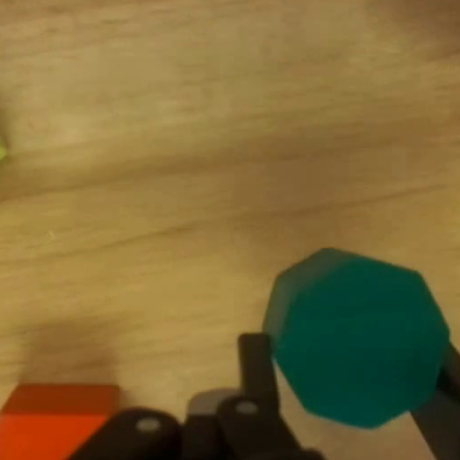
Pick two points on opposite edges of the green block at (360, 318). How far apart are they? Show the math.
Physical size ≈ 3.8 cm
Opposite edges: (332, 420), (377, 260)
Size in pixels = √((377 - 332)² + (420 - 260)²) = 166 px
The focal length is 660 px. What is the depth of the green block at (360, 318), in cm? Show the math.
Depth = focal length · physical size / size in pixels = 660 · 3.8 / 166 = 15.1 cm
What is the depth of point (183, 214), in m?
0.20
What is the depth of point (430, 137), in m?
0.21
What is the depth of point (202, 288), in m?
0.21
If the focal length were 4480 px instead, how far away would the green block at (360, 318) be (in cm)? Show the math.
Depth = focal length · physical size / size in pixels = 4480 · 3.8 / 166 = 102.6 cm
